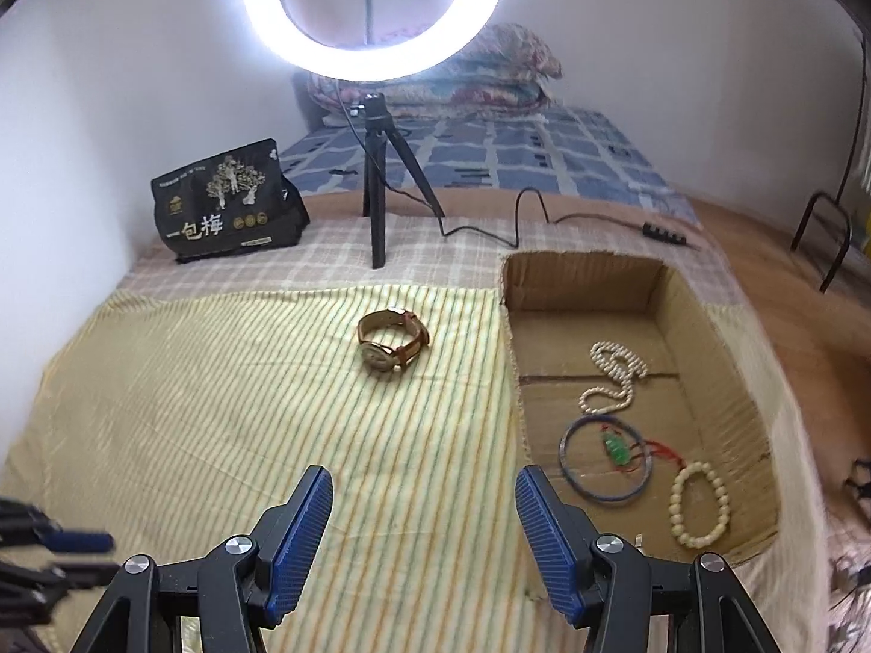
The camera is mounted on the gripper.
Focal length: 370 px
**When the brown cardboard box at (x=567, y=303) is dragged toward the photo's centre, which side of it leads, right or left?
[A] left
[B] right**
A

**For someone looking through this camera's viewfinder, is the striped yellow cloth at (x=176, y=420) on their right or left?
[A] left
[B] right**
A

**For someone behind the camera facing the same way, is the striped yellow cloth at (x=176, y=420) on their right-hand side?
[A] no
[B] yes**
A

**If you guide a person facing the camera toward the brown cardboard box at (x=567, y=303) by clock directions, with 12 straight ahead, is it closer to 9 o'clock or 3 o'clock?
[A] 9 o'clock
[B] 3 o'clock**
A

